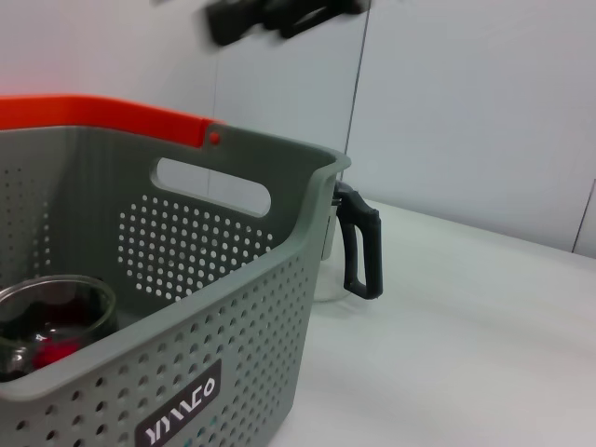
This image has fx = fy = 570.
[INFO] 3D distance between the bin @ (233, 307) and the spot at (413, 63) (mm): 719
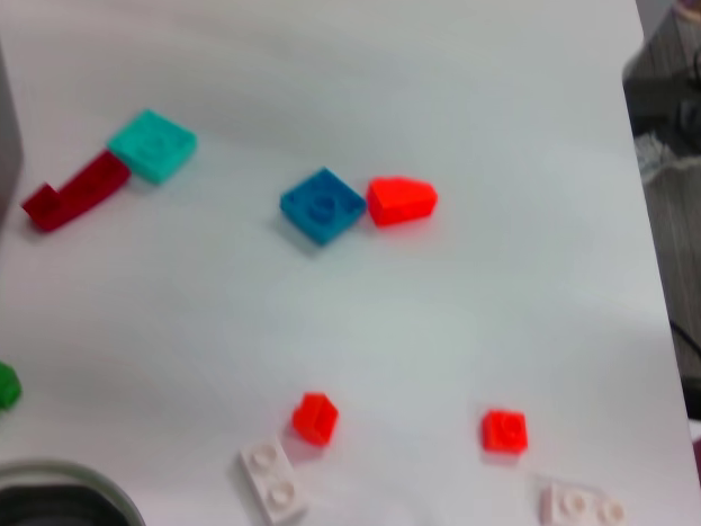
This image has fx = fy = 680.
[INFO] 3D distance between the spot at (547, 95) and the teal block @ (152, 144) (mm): 247
